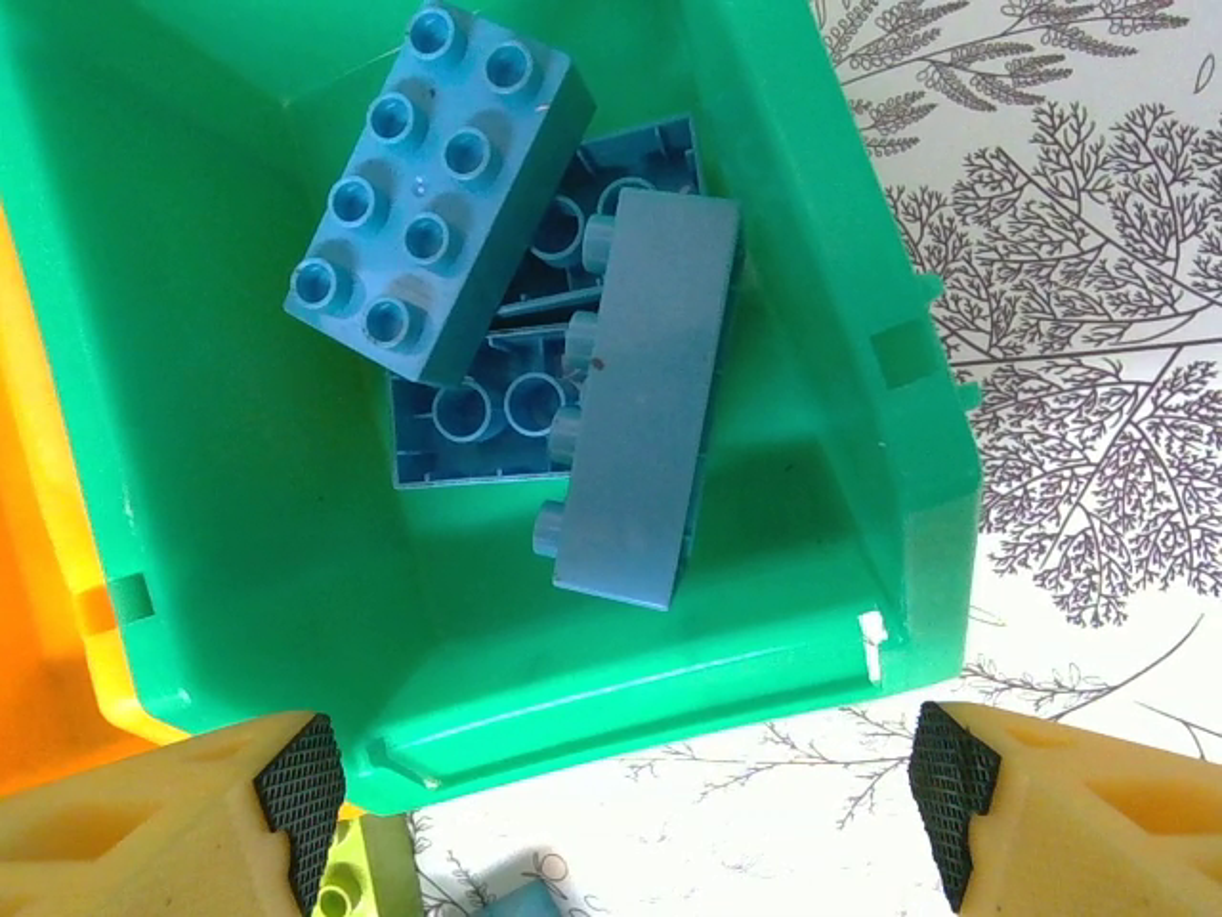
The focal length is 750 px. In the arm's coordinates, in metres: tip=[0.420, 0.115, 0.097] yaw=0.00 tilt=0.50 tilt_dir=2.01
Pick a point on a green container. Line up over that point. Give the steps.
Green container: pixel (231, 480)
Spot straight below the gripper: (672, 664)
Gap right in the image ≈ -0.073 m
Gap up in the image ≈ 0.033 m
Image right, in the arm's axes = (cos(yaw), sin(yaw)) = (cos(0.00), sin(0.00)) = (1.000, 0.000)
Image up, in the arm's axes = (-sin(yaw), cos(yaw)) = (0.000, 1.000)
Move = gap right × image right + gap up × image up = -0.073 × (1.000, 0.000) + 0.033 × (0.000, 1.000) = (-0.073, 0.033) m
Target = tip + move = (0.420, 0.115) + (-0.073, 0.033) = (0.347, 0.148) m
Length of the move = √((-0.073)² + 0.033²) = 0.080 m
Already lined up (within 0.02 m)? 0.080 ≥ 0.02, so no
